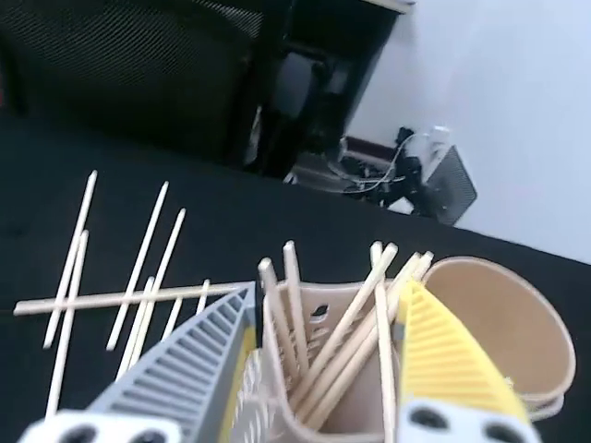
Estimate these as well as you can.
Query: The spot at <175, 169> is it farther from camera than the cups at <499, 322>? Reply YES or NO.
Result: YES.
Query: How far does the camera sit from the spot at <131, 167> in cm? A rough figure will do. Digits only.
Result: 46
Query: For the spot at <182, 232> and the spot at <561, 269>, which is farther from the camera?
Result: spot at <561, 269>
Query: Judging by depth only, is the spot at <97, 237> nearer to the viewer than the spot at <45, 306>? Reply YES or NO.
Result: NO.
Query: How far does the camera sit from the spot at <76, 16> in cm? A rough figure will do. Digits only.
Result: 47
